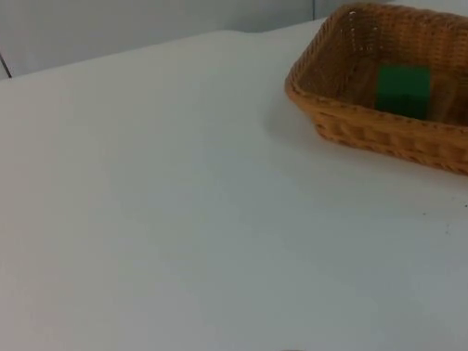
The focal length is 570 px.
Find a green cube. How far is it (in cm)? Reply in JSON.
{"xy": [402, 85], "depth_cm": 54.8}
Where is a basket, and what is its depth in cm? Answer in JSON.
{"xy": [331, 81], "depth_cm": 62.0}
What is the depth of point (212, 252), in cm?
50.7
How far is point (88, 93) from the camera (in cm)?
66.6
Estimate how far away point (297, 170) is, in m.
0.569
